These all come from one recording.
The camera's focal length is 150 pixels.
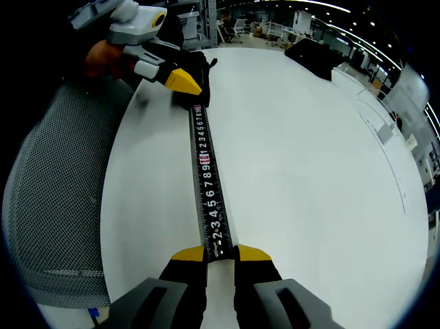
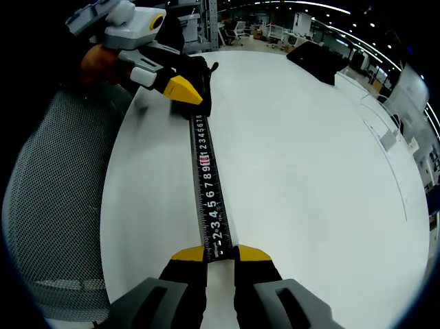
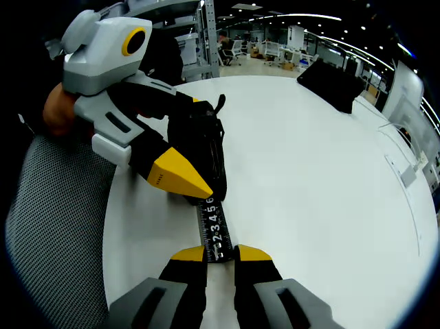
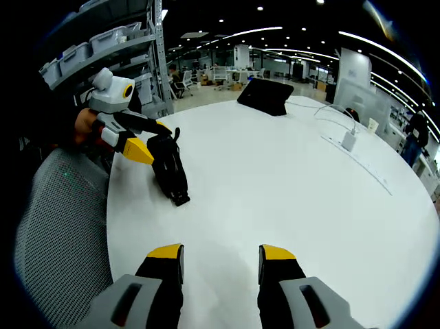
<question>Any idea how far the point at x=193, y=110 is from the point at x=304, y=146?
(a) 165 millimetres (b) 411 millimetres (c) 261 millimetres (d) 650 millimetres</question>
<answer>b</answer>
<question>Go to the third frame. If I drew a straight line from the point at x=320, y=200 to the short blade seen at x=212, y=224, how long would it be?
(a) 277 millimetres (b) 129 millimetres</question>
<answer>b</answer>
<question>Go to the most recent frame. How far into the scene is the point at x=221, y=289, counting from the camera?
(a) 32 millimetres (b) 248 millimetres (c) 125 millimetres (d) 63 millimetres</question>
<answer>c</answer>
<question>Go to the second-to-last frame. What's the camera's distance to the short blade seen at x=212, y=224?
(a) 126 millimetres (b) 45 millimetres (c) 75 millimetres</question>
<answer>a</answer>
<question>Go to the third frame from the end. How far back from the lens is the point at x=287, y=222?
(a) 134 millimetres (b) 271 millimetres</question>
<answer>a</answer>
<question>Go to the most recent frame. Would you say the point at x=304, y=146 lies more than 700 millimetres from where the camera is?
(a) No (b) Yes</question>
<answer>a</answer>
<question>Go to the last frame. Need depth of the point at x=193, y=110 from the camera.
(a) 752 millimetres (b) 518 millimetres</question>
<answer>b</answer>
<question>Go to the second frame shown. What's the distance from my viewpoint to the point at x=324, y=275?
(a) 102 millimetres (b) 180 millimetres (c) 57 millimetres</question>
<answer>a</answer>
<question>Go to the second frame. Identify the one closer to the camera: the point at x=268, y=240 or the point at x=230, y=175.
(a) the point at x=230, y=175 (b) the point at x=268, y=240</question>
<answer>b</answer>
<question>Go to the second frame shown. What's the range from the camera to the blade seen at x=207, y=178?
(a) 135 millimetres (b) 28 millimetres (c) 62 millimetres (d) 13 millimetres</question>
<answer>a</answer>
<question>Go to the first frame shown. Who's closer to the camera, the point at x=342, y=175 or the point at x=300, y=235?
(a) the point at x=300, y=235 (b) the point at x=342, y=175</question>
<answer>a</answer>
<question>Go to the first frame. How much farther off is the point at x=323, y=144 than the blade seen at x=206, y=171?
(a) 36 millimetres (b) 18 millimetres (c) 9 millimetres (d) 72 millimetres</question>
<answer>a</answer>
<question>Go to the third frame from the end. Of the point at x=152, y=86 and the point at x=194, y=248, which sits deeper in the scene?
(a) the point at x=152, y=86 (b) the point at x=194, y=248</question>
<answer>a</answer>
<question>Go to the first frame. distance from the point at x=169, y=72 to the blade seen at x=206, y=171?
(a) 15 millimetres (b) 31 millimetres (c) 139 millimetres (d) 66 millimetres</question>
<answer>c</answer>
